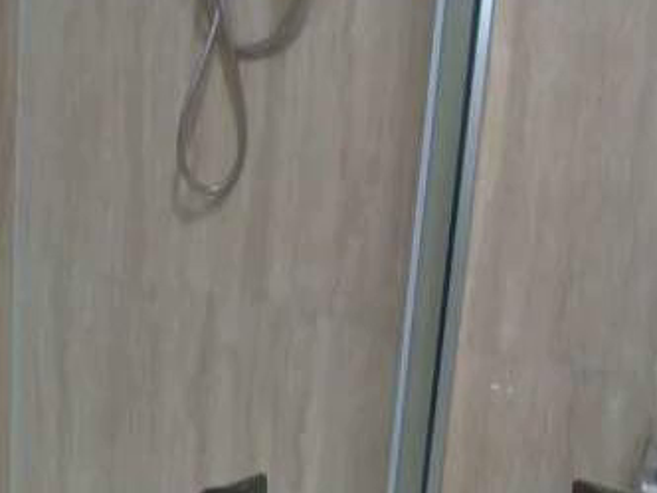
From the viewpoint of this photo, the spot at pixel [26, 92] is 129.2 centimeters away.
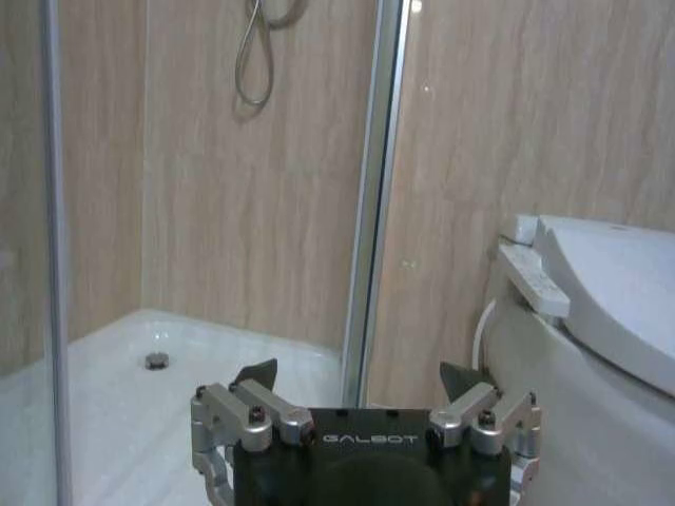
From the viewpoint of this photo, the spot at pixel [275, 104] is 116.1 centimeters away.
